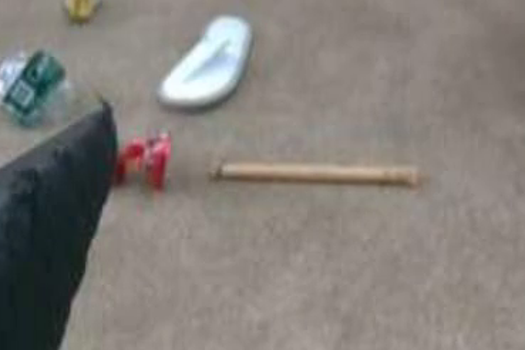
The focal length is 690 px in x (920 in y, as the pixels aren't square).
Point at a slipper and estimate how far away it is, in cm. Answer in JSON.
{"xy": [211, 70], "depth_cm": 102.9}
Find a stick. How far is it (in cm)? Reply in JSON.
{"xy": [235, 170], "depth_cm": 87.4}
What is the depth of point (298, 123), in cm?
97.6
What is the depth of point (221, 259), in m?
0.765
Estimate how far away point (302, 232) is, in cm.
80.3
